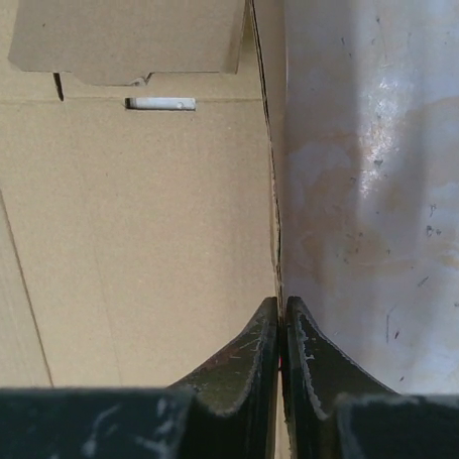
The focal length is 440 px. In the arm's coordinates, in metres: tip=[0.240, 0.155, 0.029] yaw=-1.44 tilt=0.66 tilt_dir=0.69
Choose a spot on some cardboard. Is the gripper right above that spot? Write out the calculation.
Cardboard: pixel (114, 40)
Where the gripper would land: (301, 286)
Error right in the image ≈ -0.065 m
Error up in the image ≈ 0.085 m
Image right, in the arm's axes = (cos(yaw), sin(yaw)) = (cos(-1.44), sin(-1.44)) = (0.130, -0.991)
Image up, in the arm's axes = (-sin(yaw), cos(yaw)) = (0.991, 0.130)
Move = error right × image right + error up × image up = -0.065 × (0.130, -0.991) + 0.085 × (0.991, 0.130) = (0.076, 0.075) m
Goal = tip + move = (0.240, 0.155) + (0.076, 0.075) = (0.316, 0.230) m
Distance to move = √(0.076² + 0.075²) = 0.107 m
Lined up (within 0.02 m)? 0.107 ≥ 0.02, so no
